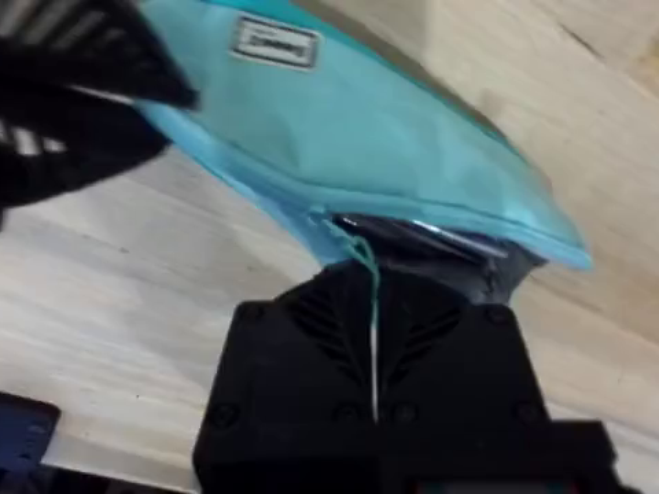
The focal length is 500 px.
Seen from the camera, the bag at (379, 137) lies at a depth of 20.0 cm.
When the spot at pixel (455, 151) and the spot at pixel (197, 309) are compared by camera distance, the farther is the spot at pixel (197, 309).
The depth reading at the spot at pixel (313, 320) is 16.6 cm.
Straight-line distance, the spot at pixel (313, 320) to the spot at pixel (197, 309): 18.5 cm.
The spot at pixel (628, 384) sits 39.8 cm from the camera.
